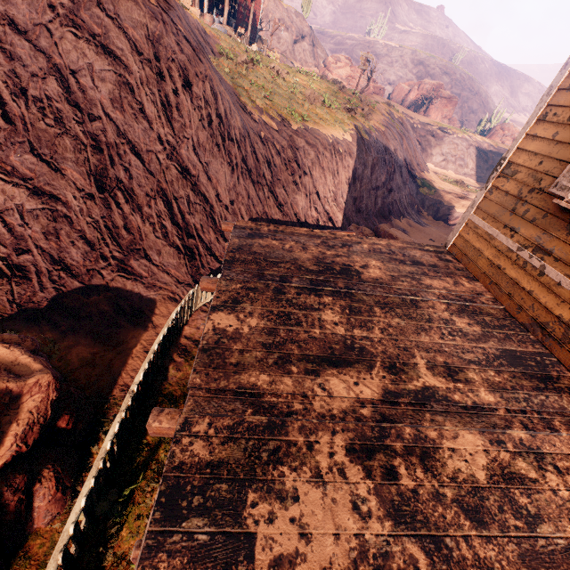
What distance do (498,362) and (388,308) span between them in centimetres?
138

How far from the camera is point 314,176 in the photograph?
1414 centimetres

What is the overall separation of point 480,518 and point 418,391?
1.03 m

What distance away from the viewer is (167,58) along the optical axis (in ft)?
29.0

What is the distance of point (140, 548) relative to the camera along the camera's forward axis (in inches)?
67.2

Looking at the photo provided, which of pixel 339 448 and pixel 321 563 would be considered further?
pixel 339 448

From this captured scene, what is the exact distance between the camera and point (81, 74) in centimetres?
781

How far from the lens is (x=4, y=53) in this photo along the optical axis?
718 centimetres

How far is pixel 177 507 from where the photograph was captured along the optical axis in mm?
1852

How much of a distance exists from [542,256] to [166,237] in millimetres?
9055

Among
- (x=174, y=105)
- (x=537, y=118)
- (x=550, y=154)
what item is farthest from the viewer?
(x=174, y=105)

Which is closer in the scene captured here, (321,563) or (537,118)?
(321,563)

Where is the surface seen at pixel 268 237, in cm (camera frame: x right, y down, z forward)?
(-30, -86, 517)

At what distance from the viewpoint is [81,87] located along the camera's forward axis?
7.82 m

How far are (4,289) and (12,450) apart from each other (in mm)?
4727

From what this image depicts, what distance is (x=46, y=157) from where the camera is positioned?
7469mm

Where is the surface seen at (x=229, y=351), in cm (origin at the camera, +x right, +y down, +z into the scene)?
(-57, 68, 294)

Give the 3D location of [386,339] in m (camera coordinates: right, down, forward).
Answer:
(1.22, 0.66, 3.44)

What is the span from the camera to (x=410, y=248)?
5.70 meters

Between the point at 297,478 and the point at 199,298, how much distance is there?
22.5ft

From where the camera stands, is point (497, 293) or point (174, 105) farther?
point (174, 105)

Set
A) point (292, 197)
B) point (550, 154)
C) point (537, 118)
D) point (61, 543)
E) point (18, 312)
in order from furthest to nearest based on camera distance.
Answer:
point (292, 197) → point (18, 312) → point (537, 118) → point (550, 154) → point (61, 543)

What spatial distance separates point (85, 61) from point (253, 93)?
7.68 metres
